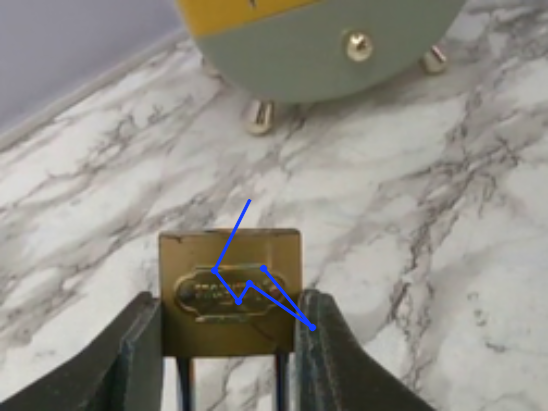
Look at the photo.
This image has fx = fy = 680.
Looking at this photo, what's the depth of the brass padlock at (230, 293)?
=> 140 mm
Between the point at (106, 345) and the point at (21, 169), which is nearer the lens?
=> the point at (106, 345)
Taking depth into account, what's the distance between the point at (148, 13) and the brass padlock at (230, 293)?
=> 648 mm
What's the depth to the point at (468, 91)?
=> 526 mm
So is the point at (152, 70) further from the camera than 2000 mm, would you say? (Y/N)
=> N
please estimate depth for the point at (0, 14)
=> 611 mm
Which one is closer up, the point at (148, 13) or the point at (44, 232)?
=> the point at (44, 232)
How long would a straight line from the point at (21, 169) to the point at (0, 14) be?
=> 154 mm
